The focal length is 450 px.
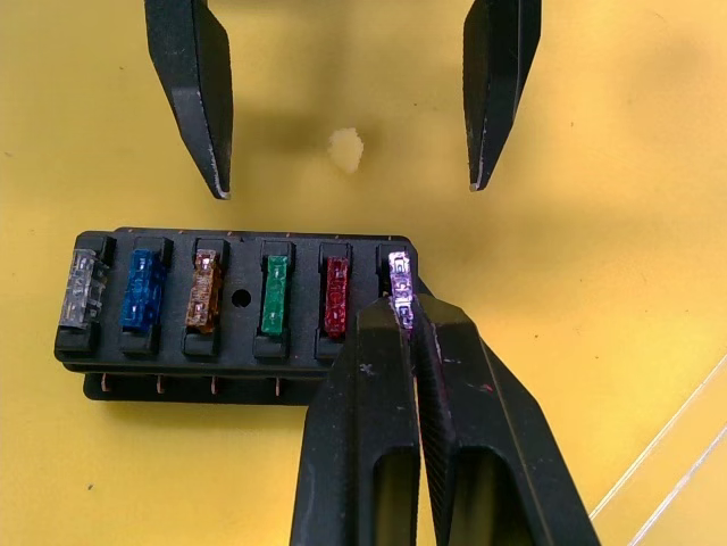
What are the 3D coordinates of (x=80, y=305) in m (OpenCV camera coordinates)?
(-0.065, 0.008, 0.100)

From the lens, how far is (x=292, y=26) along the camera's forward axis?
0.539 ft

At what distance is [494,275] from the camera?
139 mm

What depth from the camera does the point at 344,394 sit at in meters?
0.067

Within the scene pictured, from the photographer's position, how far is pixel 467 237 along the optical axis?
142 mm

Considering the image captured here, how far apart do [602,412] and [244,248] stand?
4.36 inches

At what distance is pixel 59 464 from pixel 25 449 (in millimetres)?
11

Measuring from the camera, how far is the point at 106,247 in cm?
10.7

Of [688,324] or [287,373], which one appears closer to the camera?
[287,373]

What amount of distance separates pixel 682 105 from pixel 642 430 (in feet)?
0.380

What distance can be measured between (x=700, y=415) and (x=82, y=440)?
0.577ft

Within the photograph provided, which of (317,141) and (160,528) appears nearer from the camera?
(160,528)

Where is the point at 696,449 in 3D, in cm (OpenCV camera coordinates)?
(9.4, 5.1, 12.5)

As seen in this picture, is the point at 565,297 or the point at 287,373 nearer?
the point at 287,373

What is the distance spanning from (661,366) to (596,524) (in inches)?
1.96

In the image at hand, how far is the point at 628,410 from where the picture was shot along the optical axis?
128 millimetres

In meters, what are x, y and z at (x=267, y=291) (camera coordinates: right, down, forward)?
(-0.023, 0.005, 0.105)

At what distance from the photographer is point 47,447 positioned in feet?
0.395

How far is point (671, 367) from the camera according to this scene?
0.132 m

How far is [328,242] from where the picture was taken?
0.112 m

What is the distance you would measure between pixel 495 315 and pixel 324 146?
0.079 metres
